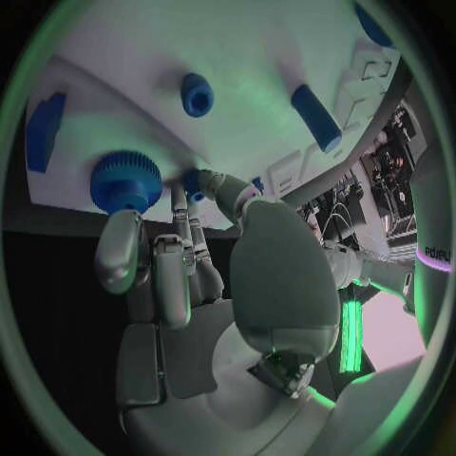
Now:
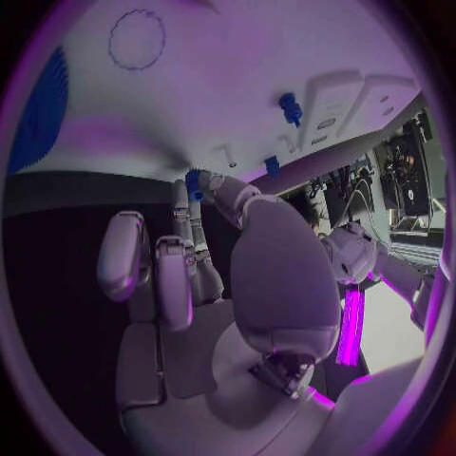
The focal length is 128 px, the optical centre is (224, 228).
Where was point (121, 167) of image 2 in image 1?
[163, 219]
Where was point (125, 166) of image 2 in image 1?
[166, 218]
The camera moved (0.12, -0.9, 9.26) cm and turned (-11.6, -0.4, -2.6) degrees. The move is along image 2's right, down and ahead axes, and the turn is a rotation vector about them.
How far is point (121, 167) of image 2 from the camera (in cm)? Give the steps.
Match in image 1: (163, 219)
Lens distortion: too large to triangulate
Estimated depth ≈ 8.8 cm
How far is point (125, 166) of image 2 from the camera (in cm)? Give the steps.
Match in image 1: (166, 218)
Lens distortion: too large to triangulate
Estimated depth ≈ 9.0 cm
